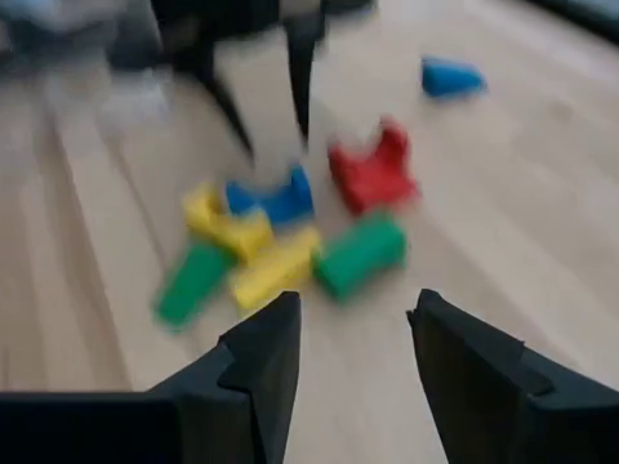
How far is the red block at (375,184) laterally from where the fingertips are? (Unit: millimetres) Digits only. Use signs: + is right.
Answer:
28
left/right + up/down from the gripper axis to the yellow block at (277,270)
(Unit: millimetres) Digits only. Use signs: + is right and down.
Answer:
(-42, 67)
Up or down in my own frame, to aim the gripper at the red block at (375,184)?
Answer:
down
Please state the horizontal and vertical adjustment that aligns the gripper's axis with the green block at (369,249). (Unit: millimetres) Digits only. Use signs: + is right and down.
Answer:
(18, 49)
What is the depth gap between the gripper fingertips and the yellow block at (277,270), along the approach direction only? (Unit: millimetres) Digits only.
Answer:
160
